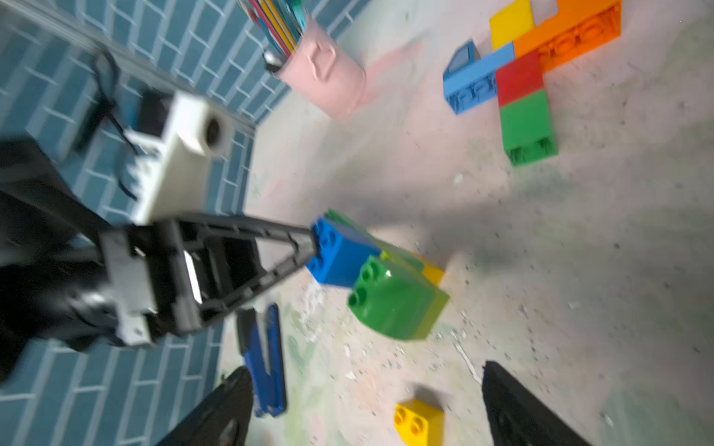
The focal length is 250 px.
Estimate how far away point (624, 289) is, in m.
0.16
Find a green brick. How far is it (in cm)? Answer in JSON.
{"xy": [529, 140], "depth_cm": 19.1}
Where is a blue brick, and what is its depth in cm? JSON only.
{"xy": [346, 248], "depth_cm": 15.2}
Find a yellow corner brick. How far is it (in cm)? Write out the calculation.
Pixel: (417, 419)
Edges: (394, 422), (443, 422)
Span in the image = 443 - 394 = 49 px
Real span ≈ 4.0 cm
Depth = focal length * real span / span in the image = 250 * 4.0 / 49 = 20.4 cm
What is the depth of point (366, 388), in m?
0.27
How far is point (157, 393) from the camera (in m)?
0.52
